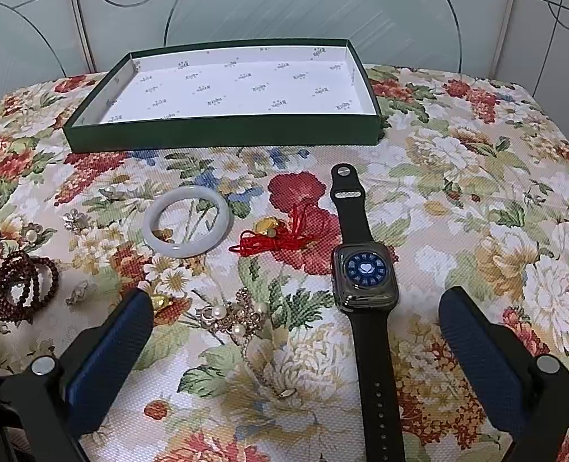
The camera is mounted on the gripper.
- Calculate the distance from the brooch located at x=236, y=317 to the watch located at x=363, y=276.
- approx 8.2 centimetres
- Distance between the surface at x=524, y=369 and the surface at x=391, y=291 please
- Somewhere around 13.6 centimetres.
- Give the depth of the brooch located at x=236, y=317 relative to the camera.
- Close to 21.0 centimetres.
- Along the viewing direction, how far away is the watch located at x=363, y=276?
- Depth: 20.5 centimetres.
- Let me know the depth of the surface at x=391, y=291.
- Close to 20.2 centimetres.
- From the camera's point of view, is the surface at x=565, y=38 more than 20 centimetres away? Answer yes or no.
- Yes.
